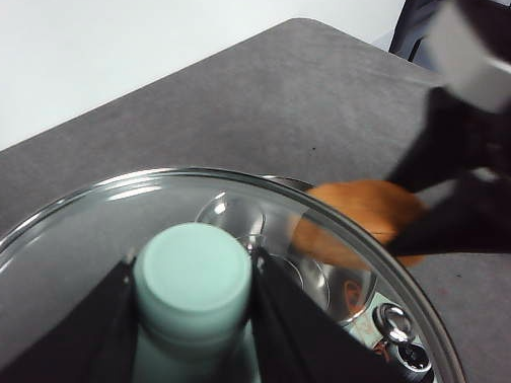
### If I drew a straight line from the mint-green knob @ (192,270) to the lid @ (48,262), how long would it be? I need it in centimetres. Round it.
7 cm.

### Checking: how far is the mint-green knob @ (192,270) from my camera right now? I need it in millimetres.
108 mm.

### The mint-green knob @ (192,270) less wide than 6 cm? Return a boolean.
True

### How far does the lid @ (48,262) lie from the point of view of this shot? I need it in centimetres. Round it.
16 cm.

